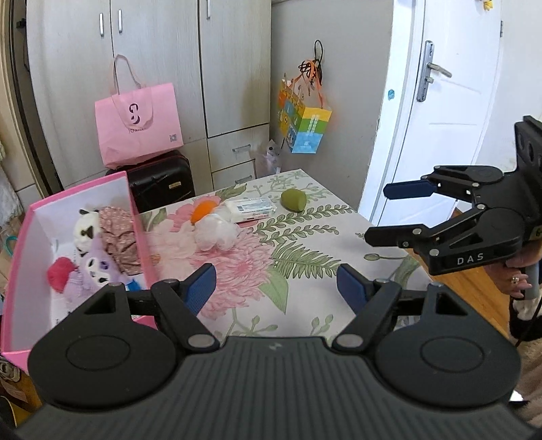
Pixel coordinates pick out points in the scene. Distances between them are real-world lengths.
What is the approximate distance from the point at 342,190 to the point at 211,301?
0.740 metres

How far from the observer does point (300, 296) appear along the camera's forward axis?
33.1cm

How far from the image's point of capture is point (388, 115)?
27.00 inches

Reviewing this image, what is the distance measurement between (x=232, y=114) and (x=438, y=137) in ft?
3.020

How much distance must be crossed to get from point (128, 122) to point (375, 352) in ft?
3.152

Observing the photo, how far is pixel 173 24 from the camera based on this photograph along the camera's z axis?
727mm

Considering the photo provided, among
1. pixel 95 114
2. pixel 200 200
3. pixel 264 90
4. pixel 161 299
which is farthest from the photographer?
pixel 264 90

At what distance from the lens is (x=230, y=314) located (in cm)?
30.5

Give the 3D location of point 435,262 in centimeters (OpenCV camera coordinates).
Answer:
(10.5, 3.5, 13.8)

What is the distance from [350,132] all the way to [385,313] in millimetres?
825

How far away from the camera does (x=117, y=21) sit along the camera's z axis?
0.592m

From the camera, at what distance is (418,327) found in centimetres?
5.8

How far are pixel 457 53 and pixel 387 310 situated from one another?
1.064 metres

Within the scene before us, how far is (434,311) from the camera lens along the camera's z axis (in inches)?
2.54

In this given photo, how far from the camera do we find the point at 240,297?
12.88 inches

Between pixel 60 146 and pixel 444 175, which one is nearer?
pixel 444 175

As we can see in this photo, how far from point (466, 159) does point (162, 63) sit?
1.555 m

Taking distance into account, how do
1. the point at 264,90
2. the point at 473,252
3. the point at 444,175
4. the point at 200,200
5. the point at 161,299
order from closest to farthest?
1. the point at 161,299
2. the point at 473,252
3. the point at 444,175
4. the point at 200,200
5. the point at 264,90

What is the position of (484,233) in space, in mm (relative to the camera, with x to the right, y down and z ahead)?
(144, 17, 128)

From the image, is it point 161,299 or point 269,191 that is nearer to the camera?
point 161,299

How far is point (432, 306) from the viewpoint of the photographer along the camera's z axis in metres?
0.068

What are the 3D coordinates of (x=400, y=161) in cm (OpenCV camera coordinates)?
(46.3, -17.2, 83.4)

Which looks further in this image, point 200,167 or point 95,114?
point 200,167
